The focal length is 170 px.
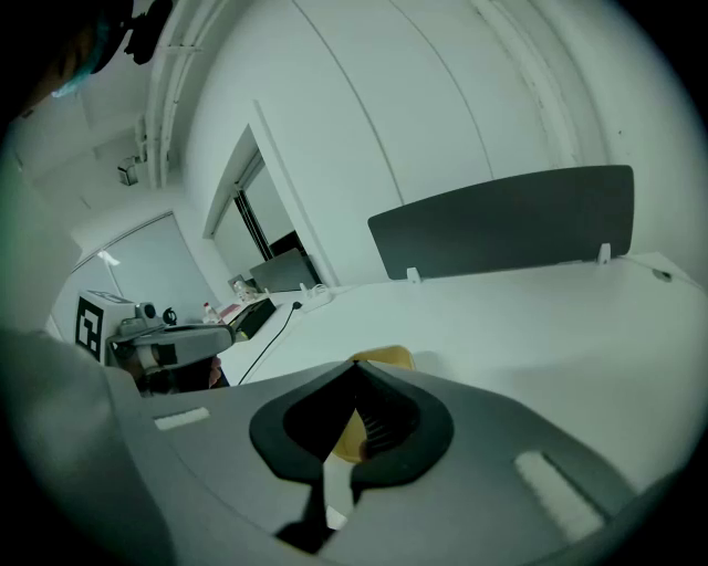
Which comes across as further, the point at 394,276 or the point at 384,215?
the point at 394,276

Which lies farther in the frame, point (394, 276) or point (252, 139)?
point (252, 139)

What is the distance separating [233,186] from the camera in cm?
115.4

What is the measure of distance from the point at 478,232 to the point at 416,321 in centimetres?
28.1

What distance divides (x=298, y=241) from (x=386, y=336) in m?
1.002

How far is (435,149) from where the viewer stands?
0.400 m

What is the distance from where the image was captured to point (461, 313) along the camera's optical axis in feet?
1.125

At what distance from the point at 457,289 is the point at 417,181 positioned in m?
0.361

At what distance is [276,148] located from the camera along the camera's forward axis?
2.124 feet

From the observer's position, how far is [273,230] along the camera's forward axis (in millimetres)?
1245

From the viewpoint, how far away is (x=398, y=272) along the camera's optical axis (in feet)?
1.845

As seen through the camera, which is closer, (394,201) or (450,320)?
(450,320)

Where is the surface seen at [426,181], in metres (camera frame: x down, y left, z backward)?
(-0.318, -0.228, -0.467)

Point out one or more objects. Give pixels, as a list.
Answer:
- container [382, 356]

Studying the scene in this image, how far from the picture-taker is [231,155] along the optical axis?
0.781 m

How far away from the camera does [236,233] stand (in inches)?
60.76

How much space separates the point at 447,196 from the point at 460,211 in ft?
0.169

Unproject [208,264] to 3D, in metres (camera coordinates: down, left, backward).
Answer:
(-0.230, 2.146, -1.968)
